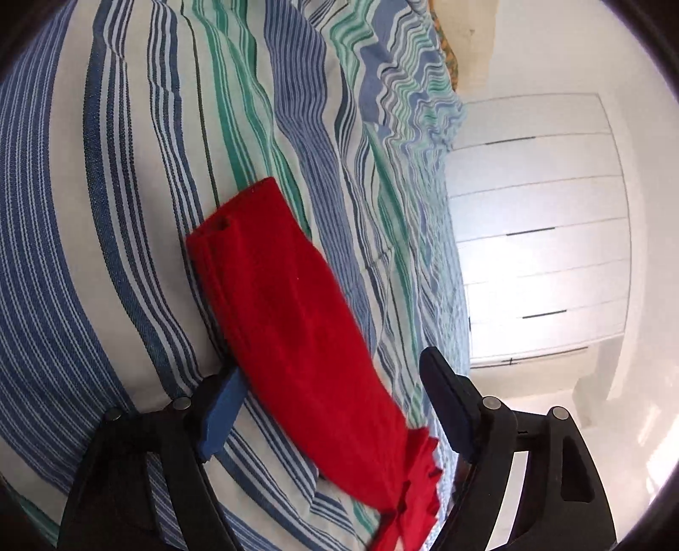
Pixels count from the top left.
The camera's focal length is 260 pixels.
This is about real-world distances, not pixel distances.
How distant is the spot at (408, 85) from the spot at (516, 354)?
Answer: ~9 feet.
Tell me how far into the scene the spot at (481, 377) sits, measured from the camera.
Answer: ~9 feet.
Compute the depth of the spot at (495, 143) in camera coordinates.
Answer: ~5 feet.
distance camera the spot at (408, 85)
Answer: ~1 foot.
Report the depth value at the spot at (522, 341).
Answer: ~7 feet.
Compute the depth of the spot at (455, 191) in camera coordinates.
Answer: ~6 feet.
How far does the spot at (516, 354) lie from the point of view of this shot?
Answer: ~7 feet.
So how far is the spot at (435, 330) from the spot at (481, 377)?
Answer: ~9 feet.
